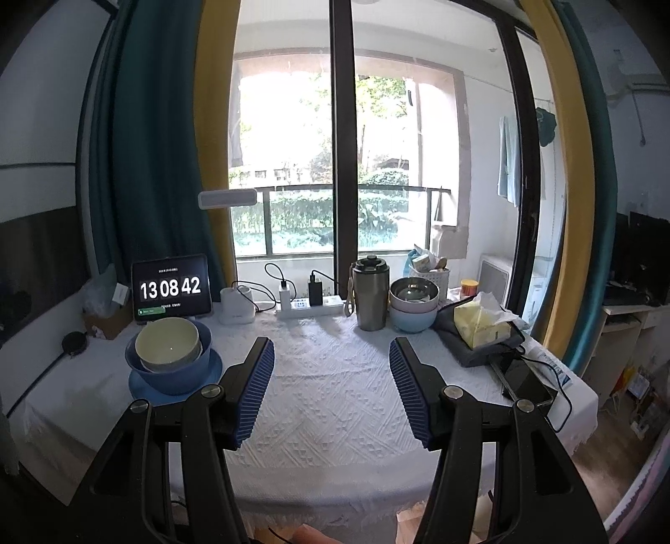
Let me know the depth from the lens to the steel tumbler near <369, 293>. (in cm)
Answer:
58.2 cm
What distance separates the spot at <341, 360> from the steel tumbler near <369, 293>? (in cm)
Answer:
16.8 cm
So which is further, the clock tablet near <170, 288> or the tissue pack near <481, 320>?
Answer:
the clock tablet
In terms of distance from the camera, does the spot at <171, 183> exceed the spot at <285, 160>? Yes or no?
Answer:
no
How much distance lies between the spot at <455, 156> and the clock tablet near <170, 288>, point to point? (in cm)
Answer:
249.3 cm
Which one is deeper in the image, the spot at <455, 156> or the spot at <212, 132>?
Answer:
the spot at <455, 156>
